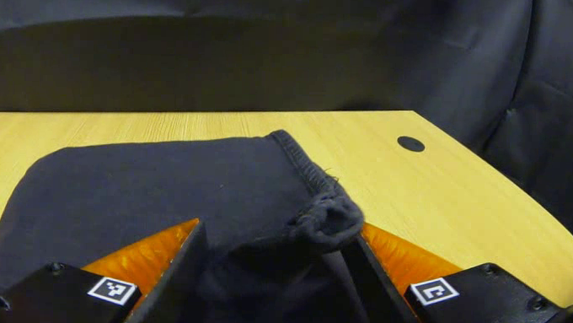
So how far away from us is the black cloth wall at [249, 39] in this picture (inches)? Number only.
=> 14.5
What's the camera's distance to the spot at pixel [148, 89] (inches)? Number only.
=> 14.7
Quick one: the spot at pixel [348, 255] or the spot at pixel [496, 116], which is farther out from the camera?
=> spot at pixel [496, 116]
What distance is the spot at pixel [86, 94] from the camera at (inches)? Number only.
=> 13.2
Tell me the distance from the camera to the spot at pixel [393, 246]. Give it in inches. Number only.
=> 4.6
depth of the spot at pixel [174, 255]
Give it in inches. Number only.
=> 4.4
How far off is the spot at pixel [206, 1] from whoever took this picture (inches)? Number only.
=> 12.0
